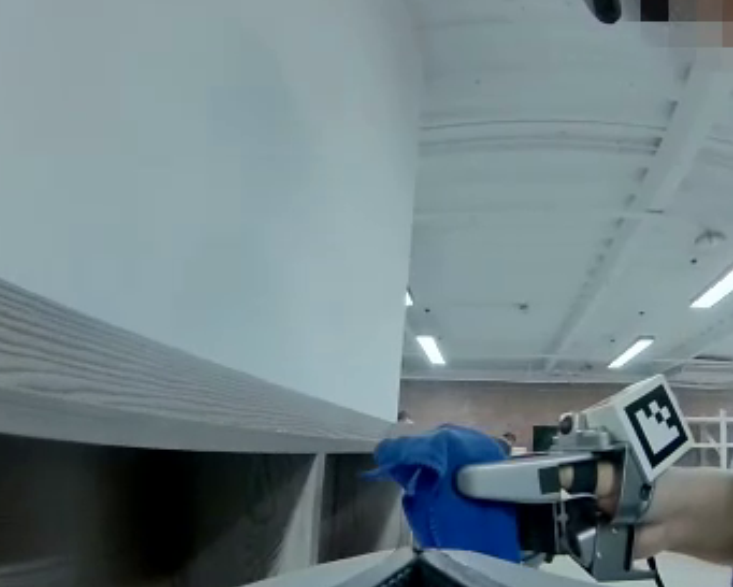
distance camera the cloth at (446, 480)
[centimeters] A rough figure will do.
20
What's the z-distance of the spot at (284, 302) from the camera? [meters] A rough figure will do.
0.41
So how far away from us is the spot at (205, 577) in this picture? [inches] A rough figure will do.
7
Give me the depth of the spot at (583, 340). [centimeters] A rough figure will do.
370
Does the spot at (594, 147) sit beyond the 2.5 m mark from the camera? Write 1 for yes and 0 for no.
0
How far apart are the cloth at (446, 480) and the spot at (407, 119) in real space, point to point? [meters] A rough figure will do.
1.22
